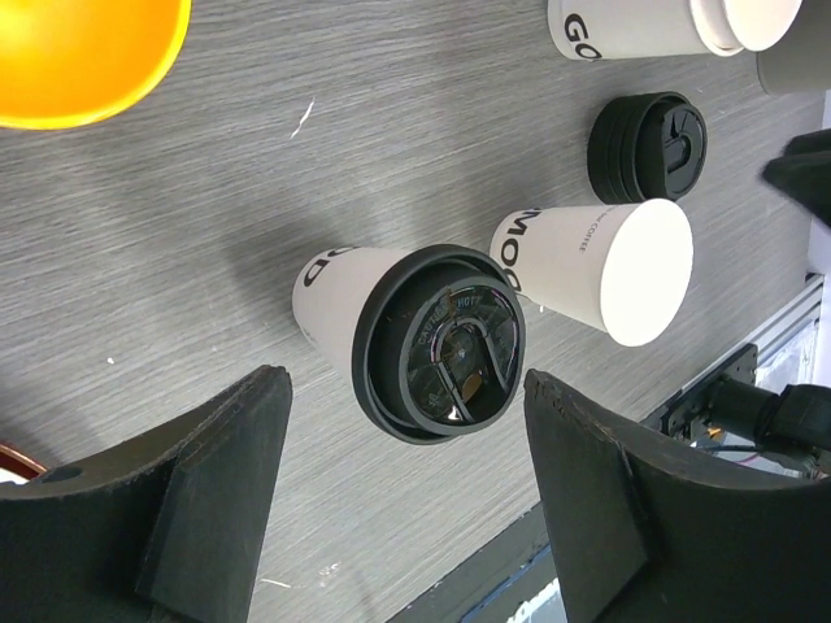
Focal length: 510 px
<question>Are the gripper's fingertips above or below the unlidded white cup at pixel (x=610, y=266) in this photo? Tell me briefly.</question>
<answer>The gripper's fingertips appear below the unlidded white cup at pixel (x=610, y=266) in the photo.</answer>
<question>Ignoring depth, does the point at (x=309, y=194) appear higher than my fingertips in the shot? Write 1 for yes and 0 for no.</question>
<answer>1.</answer>
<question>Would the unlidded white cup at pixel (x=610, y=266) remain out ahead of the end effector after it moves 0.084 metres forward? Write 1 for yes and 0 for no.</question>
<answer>1</answer>
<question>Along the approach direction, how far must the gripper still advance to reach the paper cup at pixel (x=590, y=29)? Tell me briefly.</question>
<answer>0.270 metres ahead.</answer>
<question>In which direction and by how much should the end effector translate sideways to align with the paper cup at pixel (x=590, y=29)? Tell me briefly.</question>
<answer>Best guess: 0.118 metres to the right.</answer>
